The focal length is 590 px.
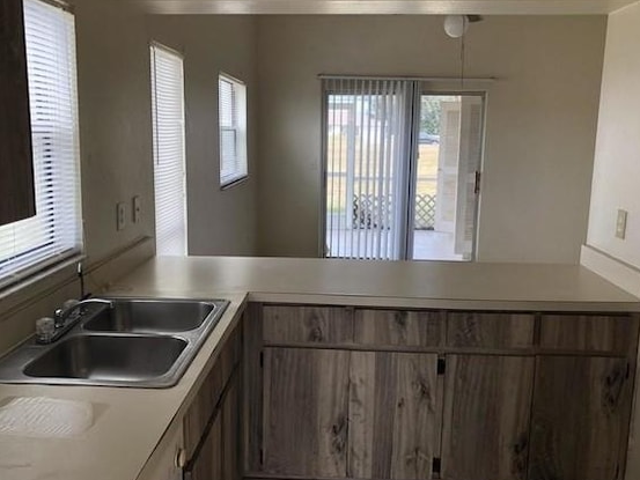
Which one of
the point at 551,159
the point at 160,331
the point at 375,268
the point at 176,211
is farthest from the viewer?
the point at 551,159

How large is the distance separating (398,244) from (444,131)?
4.32ft

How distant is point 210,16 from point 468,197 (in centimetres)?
350

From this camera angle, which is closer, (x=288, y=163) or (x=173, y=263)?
(x=173, y=263)

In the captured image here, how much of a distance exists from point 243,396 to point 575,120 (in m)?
5.11

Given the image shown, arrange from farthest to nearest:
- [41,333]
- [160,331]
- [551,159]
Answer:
[551,159], [160,331], [41,333]

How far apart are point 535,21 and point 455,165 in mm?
1646

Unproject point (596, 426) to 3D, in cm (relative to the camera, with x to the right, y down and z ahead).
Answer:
(112, 75, 243)

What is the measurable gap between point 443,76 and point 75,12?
471cm

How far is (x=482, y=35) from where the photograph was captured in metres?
6.08

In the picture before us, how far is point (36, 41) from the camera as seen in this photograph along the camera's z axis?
181 centimetres

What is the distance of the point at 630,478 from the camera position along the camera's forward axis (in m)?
2.42

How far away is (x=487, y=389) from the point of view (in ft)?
7.92

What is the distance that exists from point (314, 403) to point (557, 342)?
100 cm

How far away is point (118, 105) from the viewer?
243 centimetres

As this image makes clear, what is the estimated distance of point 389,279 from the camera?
257 cm

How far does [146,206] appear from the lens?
2.84 m

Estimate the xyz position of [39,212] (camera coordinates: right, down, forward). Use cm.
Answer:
(-90, -9, 191)

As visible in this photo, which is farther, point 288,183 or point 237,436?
point 288,183

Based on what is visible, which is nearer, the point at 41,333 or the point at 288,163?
the point at 41,333

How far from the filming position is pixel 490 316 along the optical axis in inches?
92.2

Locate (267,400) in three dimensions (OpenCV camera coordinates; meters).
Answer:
(-0.21, 0.66, 2.47)

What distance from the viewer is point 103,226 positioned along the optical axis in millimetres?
2336
